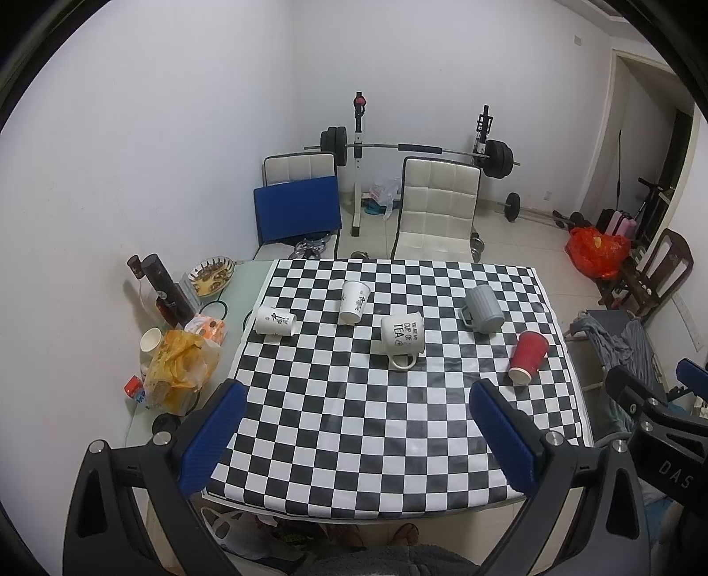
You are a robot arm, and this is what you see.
| viewer distance to the spot at pixel (329, 504) | 0.407 m. |
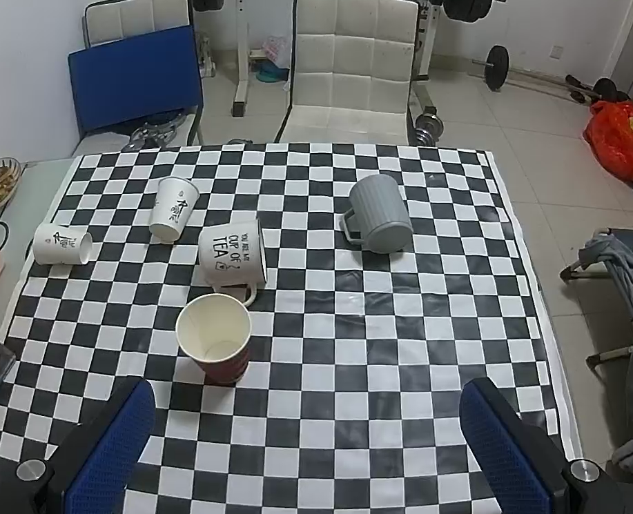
| viewer distance to the spot at pixel (213, 59) | 2.409 m. |
